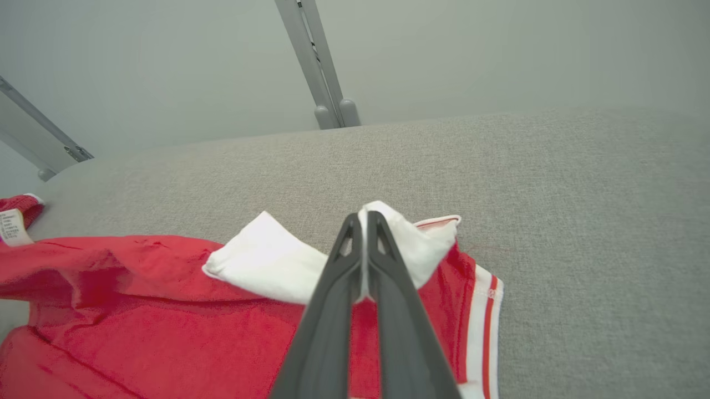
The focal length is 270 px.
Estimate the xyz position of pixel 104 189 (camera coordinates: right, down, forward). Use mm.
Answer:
(-377, -15, 400)

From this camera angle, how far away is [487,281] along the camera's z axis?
184 mm

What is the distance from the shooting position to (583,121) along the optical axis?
283 mm

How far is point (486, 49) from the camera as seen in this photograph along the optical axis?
51.8cm

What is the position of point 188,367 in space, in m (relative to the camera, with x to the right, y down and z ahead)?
(-0.118, 0.120, 0.191)

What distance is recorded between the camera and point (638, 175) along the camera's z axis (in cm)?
21.9

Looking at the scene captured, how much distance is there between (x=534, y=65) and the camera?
1.720 feet

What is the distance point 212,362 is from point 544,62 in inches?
27.18

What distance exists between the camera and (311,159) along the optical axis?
329mm

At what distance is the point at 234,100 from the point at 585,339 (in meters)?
0.78

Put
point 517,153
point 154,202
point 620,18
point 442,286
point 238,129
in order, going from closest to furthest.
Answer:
point 442,286
point 517,153
point 154,202
point 620,18
point 238,129

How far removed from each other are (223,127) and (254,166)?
0.53 m

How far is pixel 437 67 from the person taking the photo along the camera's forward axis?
0.56 metres

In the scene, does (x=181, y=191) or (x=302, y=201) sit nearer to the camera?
(x=302, y=201)

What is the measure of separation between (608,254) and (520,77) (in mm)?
493

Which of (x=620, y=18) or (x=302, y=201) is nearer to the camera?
(x=302, y=201)

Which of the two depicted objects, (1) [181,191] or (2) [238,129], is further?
(2) [238,129]

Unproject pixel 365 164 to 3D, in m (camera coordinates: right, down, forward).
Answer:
(0.013, -0.037, 0.297)

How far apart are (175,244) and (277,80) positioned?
0.54 meters

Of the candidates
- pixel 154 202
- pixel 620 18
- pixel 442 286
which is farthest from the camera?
pixel 620 18

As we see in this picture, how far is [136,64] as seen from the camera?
26.14 inches

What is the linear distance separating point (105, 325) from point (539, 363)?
33.5cm

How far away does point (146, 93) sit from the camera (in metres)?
0.73
